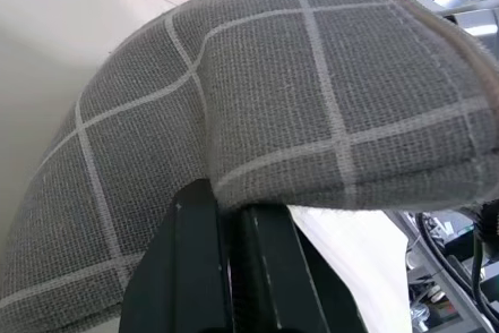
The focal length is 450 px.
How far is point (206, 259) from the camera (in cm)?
6.6
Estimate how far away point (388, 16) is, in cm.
10.0
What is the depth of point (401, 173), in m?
0.077
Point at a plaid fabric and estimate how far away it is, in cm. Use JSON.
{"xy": [303, 87], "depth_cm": 8.9}
